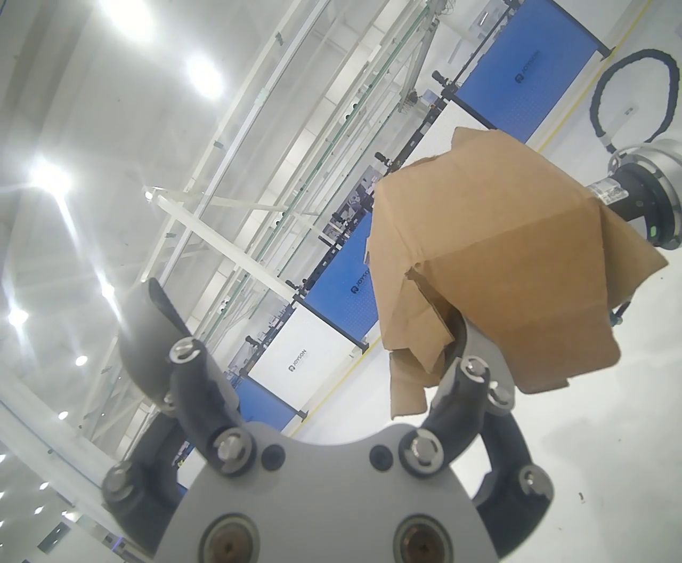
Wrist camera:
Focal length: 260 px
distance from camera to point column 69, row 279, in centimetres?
The camera is 381.6 centimetres from point column 69, row 279.

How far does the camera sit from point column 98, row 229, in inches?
Somewhere near 150.6 inches.

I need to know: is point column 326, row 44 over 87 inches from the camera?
yes

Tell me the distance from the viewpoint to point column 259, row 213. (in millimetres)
Around 5532 millimetres.

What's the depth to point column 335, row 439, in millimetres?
Maybe 2508 millimetres.

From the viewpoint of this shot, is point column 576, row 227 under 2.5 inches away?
no

